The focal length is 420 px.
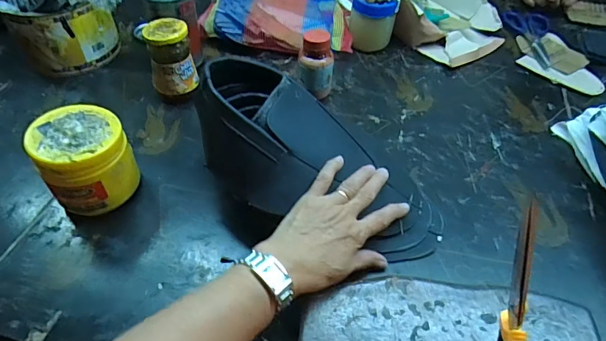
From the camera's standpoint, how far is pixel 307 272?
1.214 ft

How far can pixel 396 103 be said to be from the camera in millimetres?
644

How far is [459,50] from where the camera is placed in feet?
2.383

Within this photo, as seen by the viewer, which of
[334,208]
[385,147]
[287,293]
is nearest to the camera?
[287,293]

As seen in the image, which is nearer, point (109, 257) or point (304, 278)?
point (304, 278)

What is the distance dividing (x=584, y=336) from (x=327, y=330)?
0.778ft

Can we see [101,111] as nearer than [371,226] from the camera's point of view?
No

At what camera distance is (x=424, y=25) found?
2.326ft

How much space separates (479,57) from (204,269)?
586mm

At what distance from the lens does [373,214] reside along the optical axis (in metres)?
0.440

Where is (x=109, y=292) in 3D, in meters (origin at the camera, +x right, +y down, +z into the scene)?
(-0.196, 0.123, 0.426)

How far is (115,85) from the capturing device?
64.7 centimetres

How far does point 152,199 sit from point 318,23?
431 mm

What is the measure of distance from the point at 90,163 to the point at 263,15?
0.406 metres

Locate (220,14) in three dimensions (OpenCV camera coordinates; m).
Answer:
(-0.137, -0.259, 0.697)

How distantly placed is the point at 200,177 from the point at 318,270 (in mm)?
220

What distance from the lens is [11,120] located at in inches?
22.91

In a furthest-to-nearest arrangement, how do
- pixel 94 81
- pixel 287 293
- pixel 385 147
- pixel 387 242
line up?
pixel 94 81, pixel 385 147, pixel 387 242, pixel 287 293

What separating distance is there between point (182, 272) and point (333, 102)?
1.109 feet

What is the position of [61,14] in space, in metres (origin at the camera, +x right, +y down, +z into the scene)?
(-0.340, -0.220, 0.591)

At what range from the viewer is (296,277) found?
14.25 inches

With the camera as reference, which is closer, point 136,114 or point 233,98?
point 233,98

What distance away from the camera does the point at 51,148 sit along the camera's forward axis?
1.382ft
